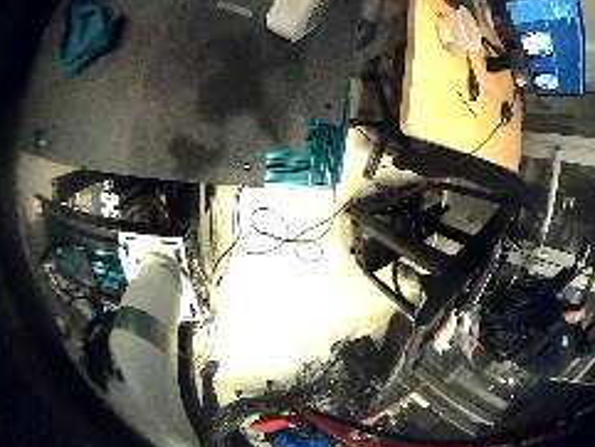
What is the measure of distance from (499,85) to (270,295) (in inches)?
70.58

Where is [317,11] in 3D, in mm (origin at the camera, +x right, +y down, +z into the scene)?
(1, -201, 106)

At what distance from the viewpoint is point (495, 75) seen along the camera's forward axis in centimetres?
28.4

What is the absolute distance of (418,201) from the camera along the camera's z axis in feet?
3.615

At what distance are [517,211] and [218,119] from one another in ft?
3.907

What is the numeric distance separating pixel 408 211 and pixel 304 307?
1076 millimetres

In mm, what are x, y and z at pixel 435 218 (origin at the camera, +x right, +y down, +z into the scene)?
(1066, 18, 1218)

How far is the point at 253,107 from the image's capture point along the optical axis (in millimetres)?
192

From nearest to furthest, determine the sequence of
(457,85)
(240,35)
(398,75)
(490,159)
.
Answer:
(240,35) < (457,85) < (490,159) < (398,75)

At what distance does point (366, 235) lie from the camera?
101.6 centimetres

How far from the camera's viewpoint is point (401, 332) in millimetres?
2039

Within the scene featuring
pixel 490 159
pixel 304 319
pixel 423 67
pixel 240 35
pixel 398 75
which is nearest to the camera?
pixel 240 35

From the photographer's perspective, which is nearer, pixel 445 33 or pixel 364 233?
pixel 445 33

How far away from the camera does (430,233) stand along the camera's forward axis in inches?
48.99

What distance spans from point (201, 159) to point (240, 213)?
87.2cm

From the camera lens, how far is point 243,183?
0.225 metres

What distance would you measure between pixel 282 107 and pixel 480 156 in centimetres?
63.6

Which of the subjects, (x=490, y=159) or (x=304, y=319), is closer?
(x=490, y=159)

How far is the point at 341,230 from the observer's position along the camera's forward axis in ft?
4.275

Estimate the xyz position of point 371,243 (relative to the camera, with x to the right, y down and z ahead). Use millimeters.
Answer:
(415, 128, 1036)

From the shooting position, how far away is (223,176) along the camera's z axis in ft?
0.710

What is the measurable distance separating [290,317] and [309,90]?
5.227 feet

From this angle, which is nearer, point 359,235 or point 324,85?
point 324,85
